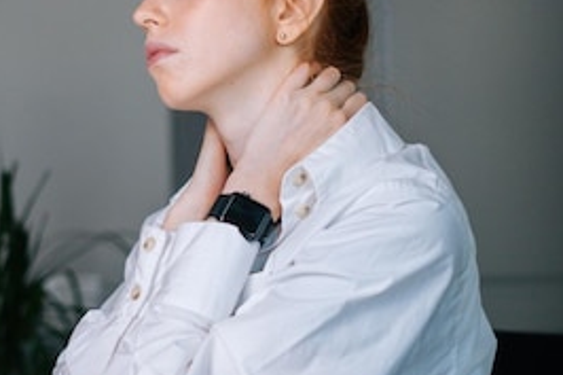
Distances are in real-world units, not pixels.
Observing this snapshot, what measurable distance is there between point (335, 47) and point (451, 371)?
394 millimetres

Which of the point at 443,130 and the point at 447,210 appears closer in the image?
the point at 447,210

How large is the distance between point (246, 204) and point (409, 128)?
138cm

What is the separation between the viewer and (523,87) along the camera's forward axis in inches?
122

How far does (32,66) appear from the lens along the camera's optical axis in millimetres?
3346

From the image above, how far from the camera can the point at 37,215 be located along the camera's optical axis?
332 cm

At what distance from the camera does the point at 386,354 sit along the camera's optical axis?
4.91ft

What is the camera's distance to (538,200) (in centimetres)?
311

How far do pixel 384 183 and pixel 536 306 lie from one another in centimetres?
154

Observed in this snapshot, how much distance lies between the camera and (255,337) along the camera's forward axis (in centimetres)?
145

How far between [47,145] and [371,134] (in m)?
1.75

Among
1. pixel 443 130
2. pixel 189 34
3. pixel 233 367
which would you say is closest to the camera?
pixel 233 367

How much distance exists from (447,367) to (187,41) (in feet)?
1.35

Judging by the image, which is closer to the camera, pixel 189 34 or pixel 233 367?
pixel 233 367

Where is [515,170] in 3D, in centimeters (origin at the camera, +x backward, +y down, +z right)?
(-309, -3, 42)

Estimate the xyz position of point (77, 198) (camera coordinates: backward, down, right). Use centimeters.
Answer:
(-336, 2, -40)

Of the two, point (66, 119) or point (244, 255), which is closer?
point (244, 255)

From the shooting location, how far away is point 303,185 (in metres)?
1.65

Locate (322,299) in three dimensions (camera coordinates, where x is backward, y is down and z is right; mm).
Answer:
(-1482, 96, 35)

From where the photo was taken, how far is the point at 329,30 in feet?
5.88

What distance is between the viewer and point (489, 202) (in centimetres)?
307

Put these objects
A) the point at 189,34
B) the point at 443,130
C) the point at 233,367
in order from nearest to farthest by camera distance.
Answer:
the point at 233,367, the point at 189,34, the point at 443,130

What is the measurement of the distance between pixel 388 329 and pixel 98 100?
196cm
